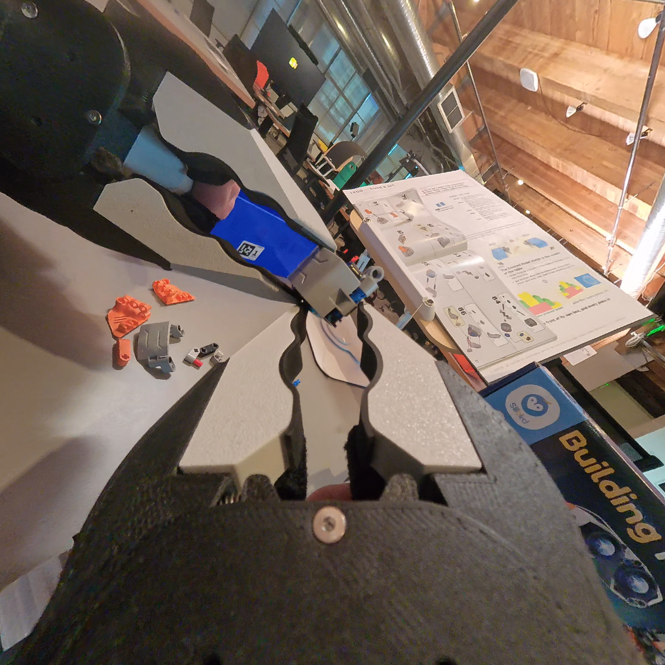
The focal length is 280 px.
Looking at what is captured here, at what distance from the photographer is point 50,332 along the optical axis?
0.201m

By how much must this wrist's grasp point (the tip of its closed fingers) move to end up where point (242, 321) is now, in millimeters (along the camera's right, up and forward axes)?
(-116, -1, 208)

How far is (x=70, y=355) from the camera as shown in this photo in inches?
7.89

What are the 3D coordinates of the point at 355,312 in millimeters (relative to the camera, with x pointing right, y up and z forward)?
(54, 47, 668)

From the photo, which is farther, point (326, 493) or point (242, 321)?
point (242, 321)

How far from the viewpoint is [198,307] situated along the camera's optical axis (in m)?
0.322

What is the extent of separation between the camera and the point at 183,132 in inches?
4.87

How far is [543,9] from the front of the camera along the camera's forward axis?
10.126 feet

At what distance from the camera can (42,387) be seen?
0.587 feet

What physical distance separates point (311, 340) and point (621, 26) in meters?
4.482

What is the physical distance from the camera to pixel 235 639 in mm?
38

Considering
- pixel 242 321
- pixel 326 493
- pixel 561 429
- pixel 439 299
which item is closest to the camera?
pixel 326 493

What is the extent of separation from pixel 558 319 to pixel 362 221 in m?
0.318

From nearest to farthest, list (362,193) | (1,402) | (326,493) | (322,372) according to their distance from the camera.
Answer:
(1,402) → (326,493) → (322,372) → (362,193)

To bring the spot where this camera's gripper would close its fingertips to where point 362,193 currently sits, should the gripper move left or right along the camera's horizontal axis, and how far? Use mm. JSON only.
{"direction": "right", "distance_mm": 57}

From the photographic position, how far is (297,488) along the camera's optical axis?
9.75 inches

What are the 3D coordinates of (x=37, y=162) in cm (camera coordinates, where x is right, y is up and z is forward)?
(-12.8, 7.3, 12.1)

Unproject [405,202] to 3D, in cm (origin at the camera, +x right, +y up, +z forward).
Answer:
(13.6, 24.5, 52.4)

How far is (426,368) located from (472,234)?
47.3 cm

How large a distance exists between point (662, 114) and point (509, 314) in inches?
156.08

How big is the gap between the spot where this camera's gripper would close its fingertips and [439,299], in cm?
27.7

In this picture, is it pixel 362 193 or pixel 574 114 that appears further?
pixel 574 114

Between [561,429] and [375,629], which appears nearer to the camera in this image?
[375,629]

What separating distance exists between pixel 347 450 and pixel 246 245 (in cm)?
31.6

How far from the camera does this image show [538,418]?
28.4 cm

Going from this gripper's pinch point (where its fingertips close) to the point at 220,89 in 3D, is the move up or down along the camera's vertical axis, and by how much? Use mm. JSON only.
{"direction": "up", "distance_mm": 91}

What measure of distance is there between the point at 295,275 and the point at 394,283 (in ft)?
1.012
